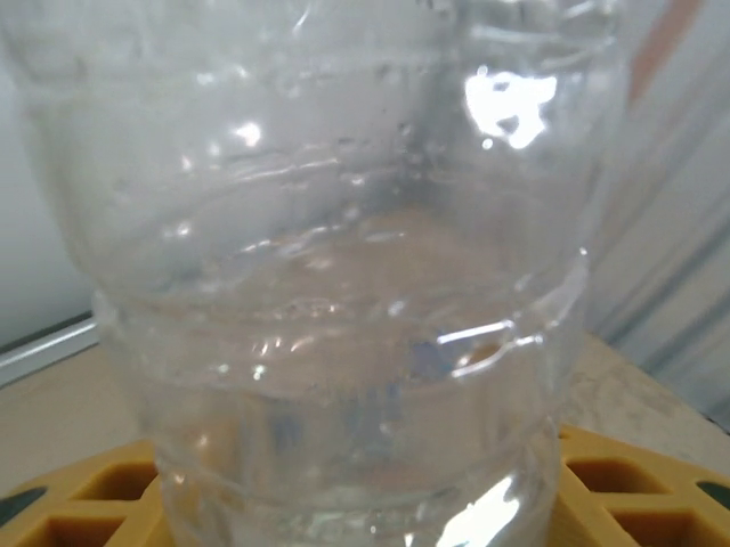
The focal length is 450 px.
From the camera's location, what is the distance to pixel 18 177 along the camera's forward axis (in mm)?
451

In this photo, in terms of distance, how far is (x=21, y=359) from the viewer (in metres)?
0.504

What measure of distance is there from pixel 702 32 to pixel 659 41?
46 mm

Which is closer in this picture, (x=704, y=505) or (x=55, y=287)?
(x=704, y=505)

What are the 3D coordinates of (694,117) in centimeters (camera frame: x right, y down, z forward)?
(46.6, -21.3, 61.4)

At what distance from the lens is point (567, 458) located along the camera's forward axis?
0.228 feet

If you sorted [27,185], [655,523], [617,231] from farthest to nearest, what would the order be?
1. [617,231]
2. [27,185]
3. [655,523]

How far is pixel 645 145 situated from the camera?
0.666 meters

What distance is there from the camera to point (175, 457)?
7.3 centimetres

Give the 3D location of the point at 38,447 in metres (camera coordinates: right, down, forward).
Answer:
(-0.324, 0.178, 0.442)

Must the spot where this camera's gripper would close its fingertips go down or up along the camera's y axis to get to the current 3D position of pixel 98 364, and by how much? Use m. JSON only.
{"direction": "down", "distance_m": 0.076}

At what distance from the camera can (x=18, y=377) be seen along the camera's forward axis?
0.487 m

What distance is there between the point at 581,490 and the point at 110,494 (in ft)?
0.220

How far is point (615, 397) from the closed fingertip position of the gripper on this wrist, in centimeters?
71.0

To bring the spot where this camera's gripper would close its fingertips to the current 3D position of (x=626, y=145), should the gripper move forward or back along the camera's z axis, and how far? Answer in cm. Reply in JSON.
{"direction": "forward", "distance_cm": 58.9}

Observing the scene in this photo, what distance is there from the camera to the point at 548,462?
6.9cm

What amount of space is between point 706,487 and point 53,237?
0.618 metres

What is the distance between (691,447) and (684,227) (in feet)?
1.059

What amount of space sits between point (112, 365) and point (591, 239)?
0.747 meters

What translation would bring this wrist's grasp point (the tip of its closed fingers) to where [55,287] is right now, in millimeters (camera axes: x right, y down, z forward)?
(-390, -12, 467)

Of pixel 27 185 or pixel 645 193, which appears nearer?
pixel 27 185

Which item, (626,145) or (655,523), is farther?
(626,145)

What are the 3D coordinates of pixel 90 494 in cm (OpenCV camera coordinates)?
(-3.9, 3.2, 6.3)

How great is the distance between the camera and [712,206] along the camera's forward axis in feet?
2.091

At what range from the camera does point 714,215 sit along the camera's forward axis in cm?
63.9

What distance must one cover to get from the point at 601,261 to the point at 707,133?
246 millimetres

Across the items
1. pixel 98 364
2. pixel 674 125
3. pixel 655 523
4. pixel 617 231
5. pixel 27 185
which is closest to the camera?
pixel 655 523
